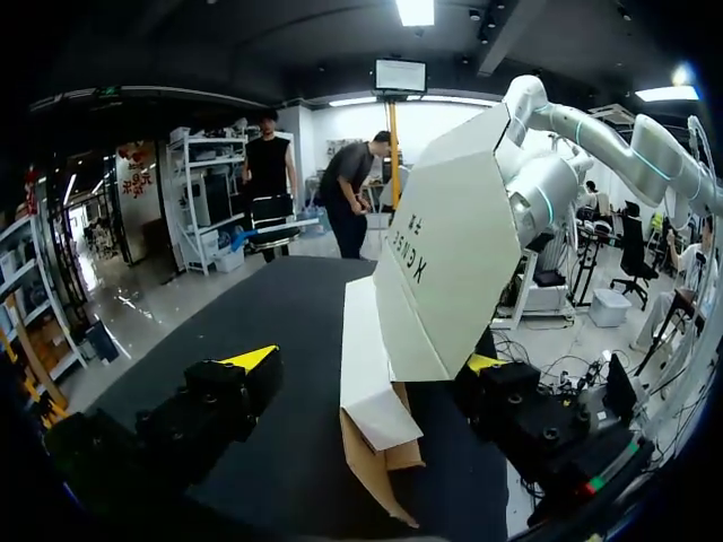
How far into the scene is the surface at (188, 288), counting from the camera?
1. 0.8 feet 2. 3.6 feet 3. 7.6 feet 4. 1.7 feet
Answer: 3. 7.6 feet
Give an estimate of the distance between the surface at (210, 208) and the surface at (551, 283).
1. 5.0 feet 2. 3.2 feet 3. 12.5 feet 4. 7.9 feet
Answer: 3. 12.5 feet
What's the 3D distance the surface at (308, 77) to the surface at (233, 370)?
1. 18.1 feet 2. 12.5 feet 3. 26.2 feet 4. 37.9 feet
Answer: 1. 18.1 feet
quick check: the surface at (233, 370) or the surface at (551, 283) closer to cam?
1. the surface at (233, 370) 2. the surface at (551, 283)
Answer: 1. the surface at (233, 370)
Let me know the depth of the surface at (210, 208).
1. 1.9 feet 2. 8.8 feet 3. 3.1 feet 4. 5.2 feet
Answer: 2. 8.8 feet
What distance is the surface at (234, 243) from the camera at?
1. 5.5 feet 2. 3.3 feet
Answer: 1. 5.5 feet
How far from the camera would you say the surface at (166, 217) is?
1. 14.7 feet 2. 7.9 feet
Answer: 2. 7.9 feet
